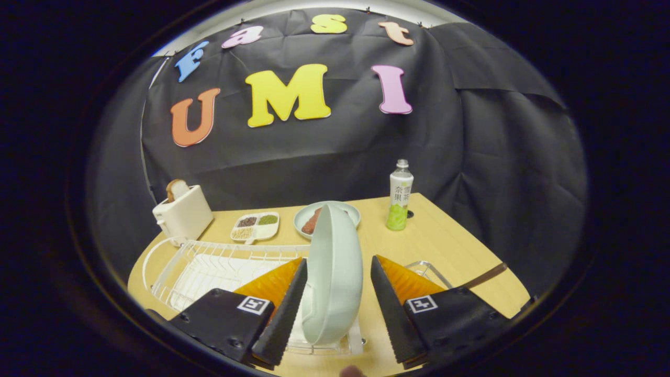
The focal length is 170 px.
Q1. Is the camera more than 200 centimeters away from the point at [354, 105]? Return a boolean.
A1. false

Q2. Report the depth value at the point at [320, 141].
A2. 66.9 centimeters

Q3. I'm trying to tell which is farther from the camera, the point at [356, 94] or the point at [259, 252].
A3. the point at [356, 94]

